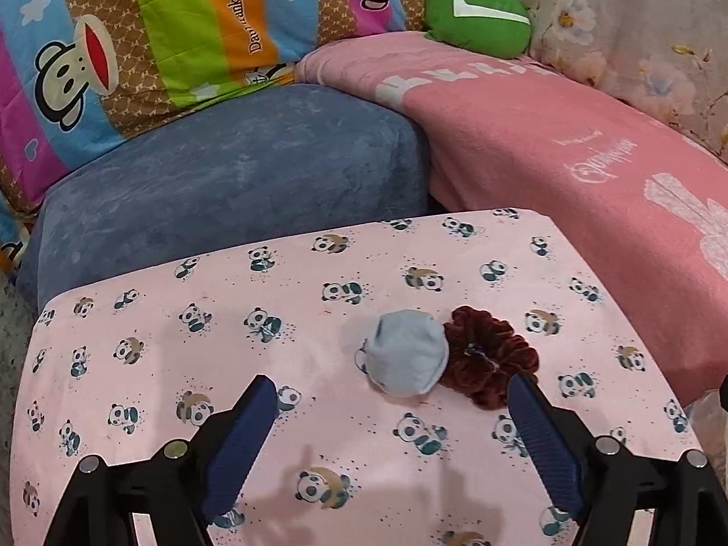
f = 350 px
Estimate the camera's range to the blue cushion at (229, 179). 437 millimetres.
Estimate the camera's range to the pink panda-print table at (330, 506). 186 millimetres.
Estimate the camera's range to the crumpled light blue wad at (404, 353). 204 millimetres.
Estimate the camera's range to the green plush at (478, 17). 789 millimetres.
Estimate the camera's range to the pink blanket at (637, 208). 358 millimetres.
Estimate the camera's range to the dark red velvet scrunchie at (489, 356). 247 millimetres.
